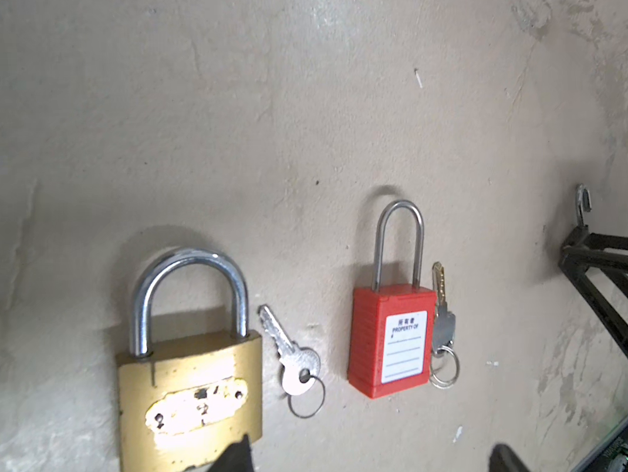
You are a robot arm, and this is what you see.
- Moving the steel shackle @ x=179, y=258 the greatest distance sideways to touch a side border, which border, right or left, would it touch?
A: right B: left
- A: right
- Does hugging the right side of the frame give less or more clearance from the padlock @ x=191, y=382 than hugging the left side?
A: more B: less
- A: more
